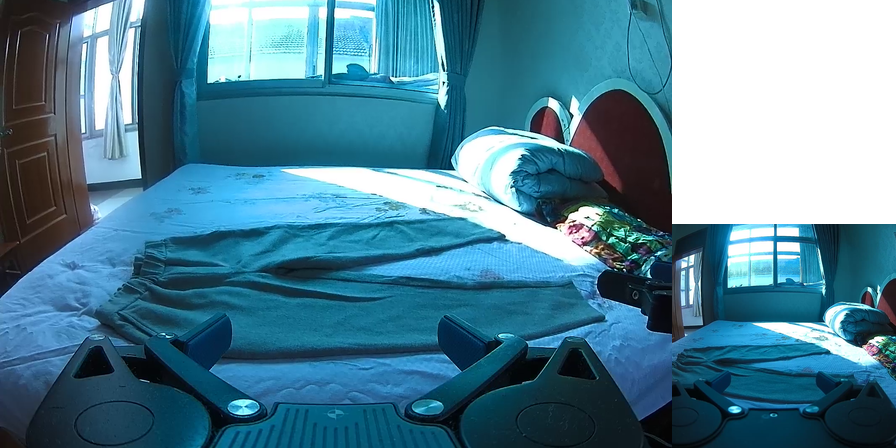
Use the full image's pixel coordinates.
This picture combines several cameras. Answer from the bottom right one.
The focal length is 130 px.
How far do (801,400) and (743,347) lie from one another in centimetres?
49.6

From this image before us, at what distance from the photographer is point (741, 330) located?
1159mm

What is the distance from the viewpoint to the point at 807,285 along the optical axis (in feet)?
7.012

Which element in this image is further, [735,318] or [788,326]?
[735,318]

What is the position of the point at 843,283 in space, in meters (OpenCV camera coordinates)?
(0.940, -0.826, 1.799)

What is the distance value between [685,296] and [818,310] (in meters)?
4.033

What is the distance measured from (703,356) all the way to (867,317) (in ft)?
3.804

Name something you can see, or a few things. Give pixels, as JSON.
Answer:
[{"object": "multicoloured cloth", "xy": [895, 353]}]

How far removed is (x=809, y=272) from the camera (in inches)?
86.70

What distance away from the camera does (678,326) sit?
79.84 inches

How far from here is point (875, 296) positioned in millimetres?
1154

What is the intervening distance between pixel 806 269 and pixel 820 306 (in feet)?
2.576

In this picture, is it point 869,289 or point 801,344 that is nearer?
point 801,344

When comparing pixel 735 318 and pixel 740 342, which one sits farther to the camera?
pixel 735 318

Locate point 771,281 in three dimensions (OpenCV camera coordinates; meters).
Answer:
(-0.208, -0.922, 2.074)

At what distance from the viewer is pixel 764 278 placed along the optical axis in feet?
6.784

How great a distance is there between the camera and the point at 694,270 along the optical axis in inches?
116.30

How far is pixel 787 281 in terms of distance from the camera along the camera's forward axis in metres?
2.269
